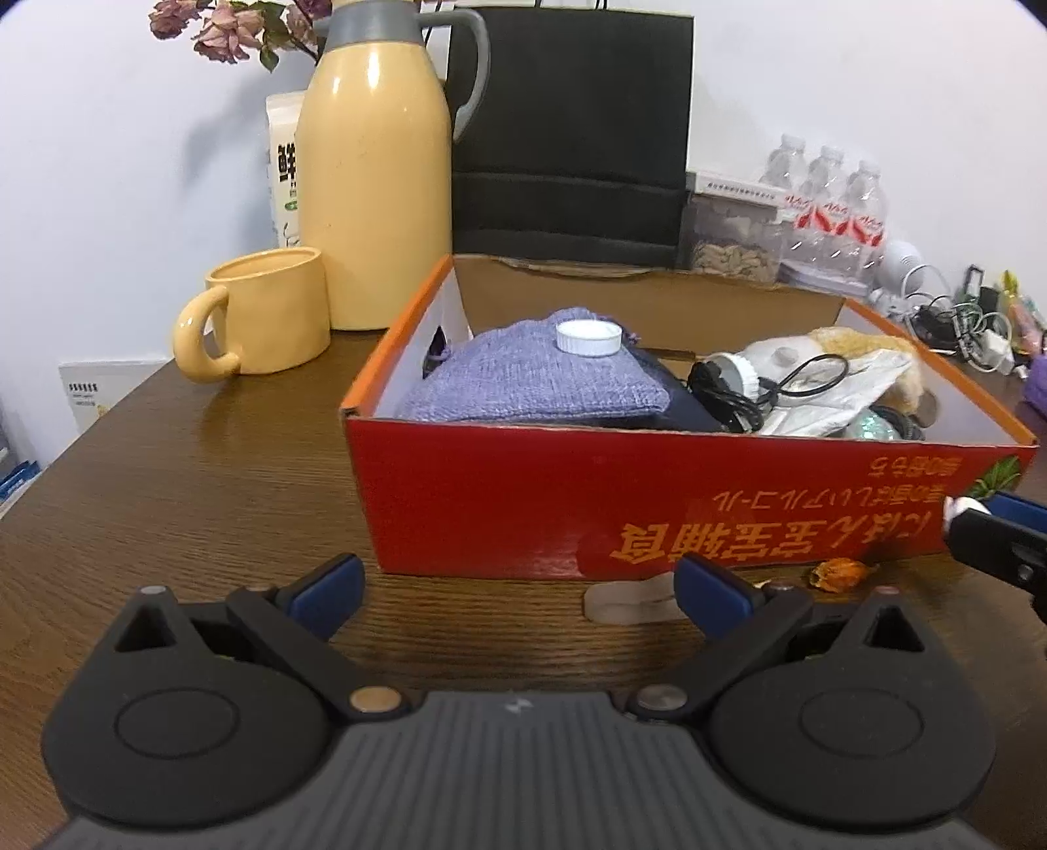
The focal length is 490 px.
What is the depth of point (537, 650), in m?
0.154
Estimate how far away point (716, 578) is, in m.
0.113
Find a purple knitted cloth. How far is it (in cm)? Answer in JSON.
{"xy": [537, 386], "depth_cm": 18.1}
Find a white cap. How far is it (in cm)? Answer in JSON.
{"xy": [587, 339], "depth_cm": 20.9}
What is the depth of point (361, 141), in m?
0.314
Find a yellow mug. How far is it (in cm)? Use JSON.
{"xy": [261, 314], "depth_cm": 30.2}
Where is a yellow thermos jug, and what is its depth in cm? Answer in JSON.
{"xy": [372, 183], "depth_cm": 33.4}
